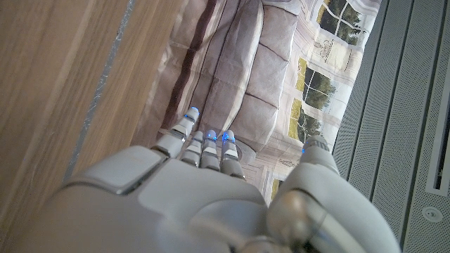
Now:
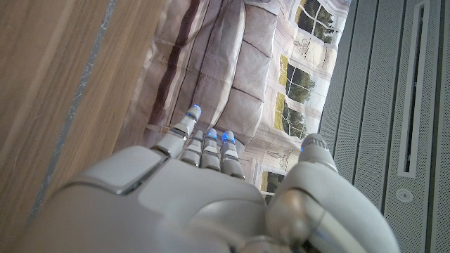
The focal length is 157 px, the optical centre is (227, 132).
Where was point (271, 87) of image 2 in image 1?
[287, 93]
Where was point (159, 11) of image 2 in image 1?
[175, 14]
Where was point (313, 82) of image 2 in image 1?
[333, 87]
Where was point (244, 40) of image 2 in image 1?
[260, 43]
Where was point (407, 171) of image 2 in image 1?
[437, 187]
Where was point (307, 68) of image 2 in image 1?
[328, 72]
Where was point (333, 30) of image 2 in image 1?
[360, 30]
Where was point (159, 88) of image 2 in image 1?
[172, 92]
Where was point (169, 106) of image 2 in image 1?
[181, 111]
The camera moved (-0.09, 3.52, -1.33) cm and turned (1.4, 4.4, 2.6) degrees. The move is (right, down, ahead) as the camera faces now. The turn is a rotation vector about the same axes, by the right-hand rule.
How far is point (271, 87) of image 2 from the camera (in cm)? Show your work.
Match in image 1: (287, 93)
Lens distortion: small
Corrected for the turn = (287, 93) rotated by (-1.4, -4.4, -2.6) degrees = (272, 96)
Parallax in y = 96 − 87 = 9 px, too small to triangulate
Estimated depth ≈ 65.0 cm
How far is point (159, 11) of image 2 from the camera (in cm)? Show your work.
Match in image 1: (175, 14)
Lens distortion: small, but non-square pixels can throw off triangulation
Estimated depth ≈ 53.1 cm
